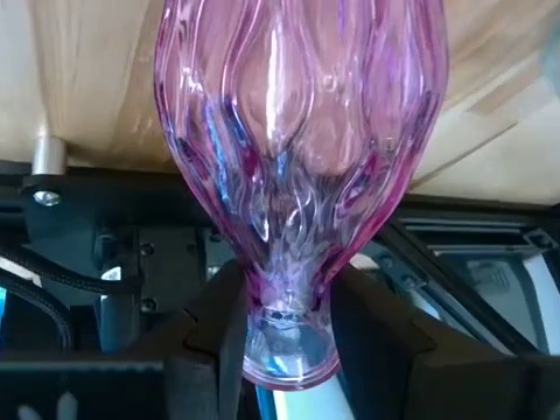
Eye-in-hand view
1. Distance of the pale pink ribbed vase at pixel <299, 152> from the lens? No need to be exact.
The depth is 8 centimeters.
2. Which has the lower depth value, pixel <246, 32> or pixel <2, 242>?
Pixel <246, 32>.
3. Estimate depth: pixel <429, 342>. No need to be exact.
Pixel <429, 342> sits about 6 centimeters away.
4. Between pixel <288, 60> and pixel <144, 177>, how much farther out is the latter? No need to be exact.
Depth difference is 10 centimeters.
